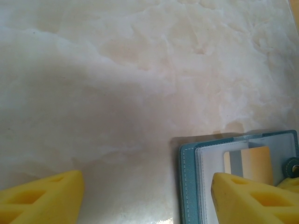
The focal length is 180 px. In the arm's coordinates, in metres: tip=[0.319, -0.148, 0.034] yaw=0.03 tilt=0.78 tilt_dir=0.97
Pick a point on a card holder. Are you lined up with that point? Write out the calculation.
Card holder: pixel (189, 186)
Where the gripper would land if lowered straight down: (130, 173)
Error right in the picture ≈ 0.042 m
Error up in the picture ≈ -0.011 m
Picture right, in the arm's axes = (cos(yaw), sin(yaw)) = (cos(0.03), sin(0.03)) = (1.000, 0.030)
Picture up, in the arm's axes = (-sin(yaw), cos(yaw)) = (-0.030, 1.000)
Move = error right × picture right + error up × picture up = 0.042 × (1.000, 0.030) + (-0.011) × (-0.030, 1.000) = (0.042, -0.010) m
Goal = tip + move = (0.319, -0.148) + (0.042, -0.010) = (0.361, -0.158) m
Distance to move = √(0.042² + (-0.010)²) = 0.043 m
Lined up (within 0.02 m)? 0.043 ≥ 0.02, so no
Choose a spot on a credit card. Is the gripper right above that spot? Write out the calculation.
Credit card: pixel (257, 163)
Where the gripper would land if lowered straight down: (130, 173)
Error right in the picture ≈ 0.110 m
Error up in the picture ≈ 0.001 m
Picture right, in the arm's axes = (cos(yaw), sin(yaw)) = (cos(0.03), sin(0.03)) = (1.000, 0.030)
Picture up, in the arm's axes = (-sin(yaw), cos(yaw)) = (-0.030, 1.000)
Move = error right × picture right + error up × picture up = 0.110 × (1.000, 0.030) + 0.001 × (-0.030, 1.000) = (0.110, 0.004) m
Goal = tip + move = (0.319, -0.148) + (0.110, 0.004) = (0.429, -0.144) m
Distance to move = √(0.110² + 0.004²) = 0.110 m
Lined up (within 0.02 m)? 0.110 ≥ 0.02, so no
